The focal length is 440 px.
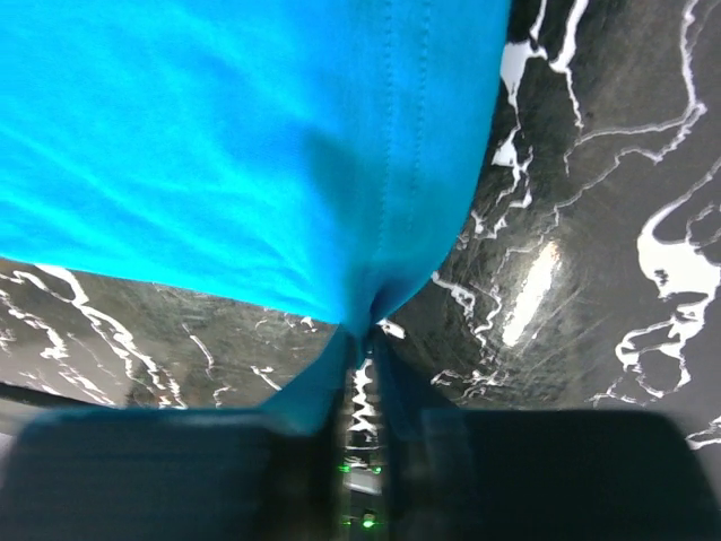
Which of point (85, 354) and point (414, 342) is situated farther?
point (85, 354)

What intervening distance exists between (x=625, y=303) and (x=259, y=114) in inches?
4.37

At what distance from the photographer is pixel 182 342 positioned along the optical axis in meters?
0.21

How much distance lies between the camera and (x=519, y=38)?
0.08m

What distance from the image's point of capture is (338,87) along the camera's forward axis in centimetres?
9.3

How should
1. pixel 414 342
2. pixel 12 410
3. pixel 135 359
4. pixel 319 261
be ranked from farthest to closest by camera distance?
pixel 12 410, pixel 135 359, pixel 414 342, pixel 319 261

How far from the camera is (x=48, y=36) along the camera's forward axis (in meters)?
0.10

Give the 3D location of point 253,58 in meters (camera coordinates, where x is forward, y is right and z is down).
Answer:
(0.093, -0.022, -0.044)

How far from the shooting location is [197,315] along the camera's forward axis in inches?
7.31

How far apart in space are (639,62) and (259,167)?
0.08 metres

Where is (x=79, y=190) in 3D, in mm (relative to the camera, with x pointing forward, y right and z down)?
(135, -86, -25)

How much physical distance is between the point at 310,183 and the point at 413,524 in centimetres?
7.9

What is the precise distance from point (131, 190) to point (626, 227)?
0.442 ft

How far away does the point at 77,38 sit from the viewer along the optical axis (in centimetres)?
9.9

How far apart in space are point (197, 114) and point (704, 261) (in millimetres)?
129

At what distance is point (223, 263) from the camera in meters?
0.15

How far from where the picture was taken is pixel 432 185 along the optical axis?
0.10 m

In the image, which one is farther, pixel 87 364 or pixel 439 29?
pixel 87 364

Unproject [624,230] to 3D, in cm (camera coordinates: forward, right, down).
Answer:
(10.6, 6.4, -1.0)

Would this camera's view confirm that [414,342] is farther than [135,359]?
No

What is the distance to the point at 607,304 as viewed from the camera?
12.6cm

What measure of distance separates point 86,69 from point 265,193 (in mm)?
49

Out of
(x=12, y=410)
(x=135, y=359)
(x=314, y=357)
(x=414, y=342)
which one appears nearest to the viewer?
(x=414, y=342)
